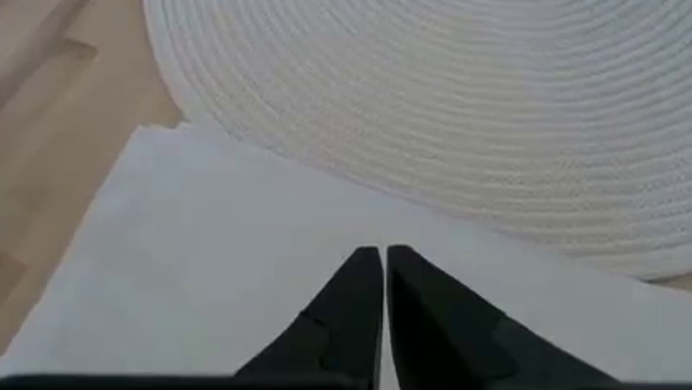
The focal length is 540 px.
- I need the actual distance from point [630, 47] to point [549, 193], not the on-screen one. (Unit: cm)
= 8.1
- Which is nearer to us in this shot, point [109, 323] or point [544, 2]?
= point [109, 323]
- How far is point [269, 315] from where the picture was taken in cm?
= 19.4
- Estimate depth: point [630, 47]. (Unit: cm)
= 23.5
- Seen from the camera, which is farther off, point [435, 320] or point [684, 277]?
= point [684, 277]
